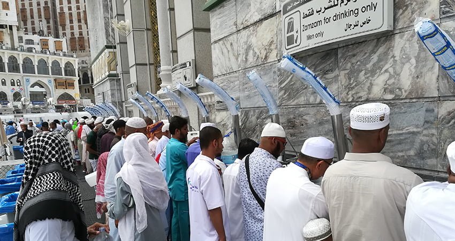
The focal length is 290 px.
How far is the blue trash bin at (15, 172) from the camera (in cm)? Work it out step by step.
Edges: (6, 174), (23, 172)
Real size ≈ 30.5 cm
Size in the image = √((23 − 6)² + (174 − 172)²) = 17 px
Distance = focal length × real size ÷ size in the image = 290 × 30.5 ÷ 17 = 520.3 cm
